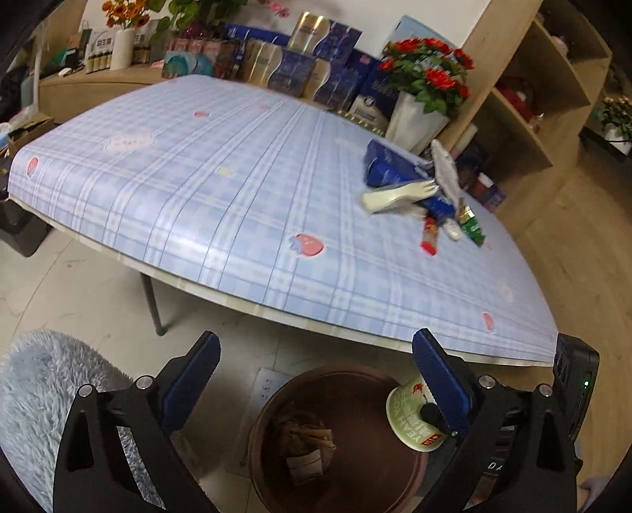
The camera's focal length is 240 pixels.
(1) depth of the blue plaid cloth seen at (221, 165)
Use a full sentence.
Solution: From the lens, the blue plaid cloth seen at (221, 165) is about 228 mm away.
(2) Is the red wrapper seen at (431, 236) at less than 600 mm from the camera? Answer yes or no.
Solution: Yes
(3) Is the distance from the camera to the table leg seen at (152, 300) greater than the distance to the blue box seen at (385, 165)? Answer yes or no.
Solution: Yes
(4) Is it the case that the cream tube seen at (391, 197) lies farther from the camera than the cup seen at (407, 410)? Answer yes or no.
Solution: Yes
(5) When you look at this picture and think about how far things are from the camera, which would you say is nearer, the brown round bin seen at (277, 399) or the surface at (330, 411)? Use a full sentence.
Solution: Of the brown round bin seen at (277, 399) and the surface at (330, 411), the lower depth value goes to the brown round bin seen at (277, 399).
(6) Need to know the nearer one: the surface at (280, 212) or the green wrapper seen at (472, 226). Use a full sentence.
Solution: Between the surface at (280, 212) and the green wrapper seen at (472, 226), the lens is nearest to the surface at (280, 212).
